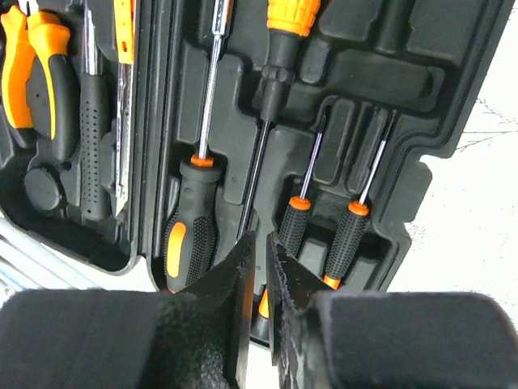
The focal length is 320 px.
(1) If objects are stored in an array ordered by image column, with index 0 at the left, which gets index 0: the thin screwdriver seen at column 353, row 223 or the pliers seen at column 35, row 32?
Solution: the pliers
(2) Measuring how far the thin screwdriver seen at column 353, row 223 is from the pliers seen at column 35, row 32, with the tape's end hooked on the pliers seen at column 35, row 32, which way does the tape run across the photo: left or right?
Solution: right
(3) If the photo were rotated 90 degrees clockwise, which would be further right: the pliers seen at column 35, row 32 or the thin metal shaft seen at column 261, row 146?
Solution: the pliers
